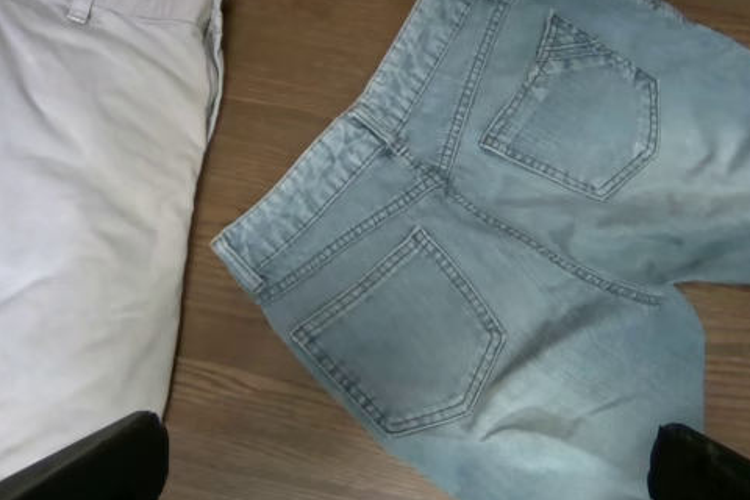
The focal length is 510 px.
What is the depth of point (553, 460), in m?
0.403
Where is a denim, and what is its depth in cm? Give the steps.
Pixel: (575, 160)
Edges: (402, 457), (744, 48)
Span in pixels = √((744 − 402)² + (457 − 48)²) = 533 px
Physical span ≈ 44.4 cm
Depth = focal length × physical span ÷ span in pixels = 510 × 44.4 ÷ 533 = 42.5 cm
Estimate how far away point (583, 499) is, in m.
0.402
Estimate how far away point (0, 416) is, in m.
0.364
